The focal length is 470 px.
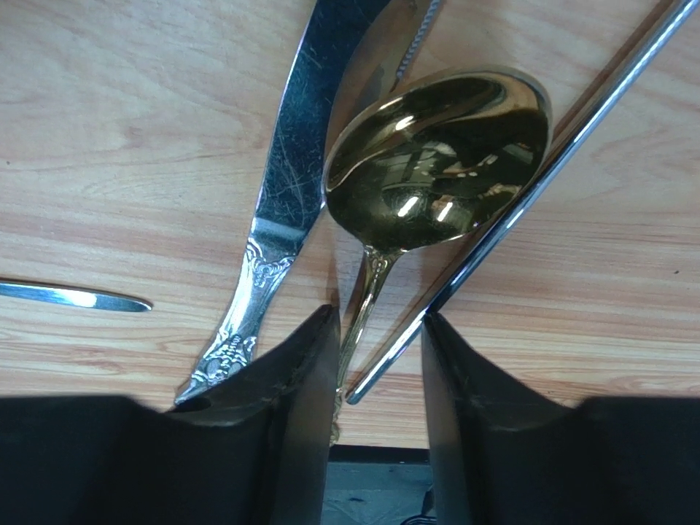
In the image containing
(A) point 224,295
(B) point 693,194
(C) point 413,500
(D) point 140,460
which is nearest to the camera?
(D) point 140,460

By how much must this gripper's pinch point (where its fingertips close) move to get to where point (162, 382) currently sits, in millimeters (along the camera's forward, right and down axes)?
(38, -82, 30)

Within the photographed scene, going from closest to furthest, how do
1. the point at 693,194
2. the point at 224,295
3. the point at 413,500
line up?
the point at 693,194 < the point at 224,295 < the point at 413,500

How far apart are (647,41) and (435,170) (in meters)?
0.050

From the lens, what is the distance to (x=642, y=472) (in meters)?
0.029

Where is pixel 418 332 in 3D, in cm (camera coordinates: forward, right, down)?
(16.2, 2.4, 2.4)

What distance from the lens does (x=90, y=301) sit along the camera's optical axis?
150mm

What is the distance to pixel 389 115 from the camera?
0.307 feet

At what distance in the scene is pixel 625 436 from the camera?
0.031 meters

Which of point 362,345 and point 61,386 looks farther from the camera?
point 61,386

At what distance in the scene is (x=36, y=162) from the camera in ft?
0.376

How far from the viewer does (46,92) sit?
102 millimetres

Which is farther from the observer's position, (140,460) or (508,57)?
(508,57)

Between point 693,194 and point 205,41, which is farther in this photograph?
point 693,194

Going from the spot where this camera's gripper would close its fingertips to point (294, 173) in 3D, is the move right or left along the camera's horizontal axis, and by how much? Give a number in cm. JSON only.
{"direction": "left", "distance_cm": 2.3}

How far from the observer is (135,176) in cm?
11.7

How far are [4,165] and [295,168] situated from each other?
2.70 inches

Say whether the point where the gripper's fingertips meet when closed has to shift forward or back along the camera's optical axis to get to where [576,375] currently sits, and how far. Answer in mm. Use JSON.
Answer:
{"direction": "forward", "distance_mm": 35}

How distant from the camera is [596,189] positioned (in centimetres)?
11.7

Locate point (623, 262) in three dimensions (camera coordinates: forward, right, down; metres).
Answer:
(0.136, 0.083, 0.000)

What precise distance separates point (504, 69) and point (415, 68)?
1.8cm

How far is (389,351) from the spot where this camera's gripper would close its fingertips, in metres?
0.027

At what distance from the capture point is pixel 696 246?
0.131 meters

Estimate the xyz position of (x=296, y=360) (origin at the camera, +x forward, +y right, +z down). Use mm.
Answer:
(99, -11, 20)

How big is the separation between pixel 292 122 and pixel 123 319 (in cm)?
9.6

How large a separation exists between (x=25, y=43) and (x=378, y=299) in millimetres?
106
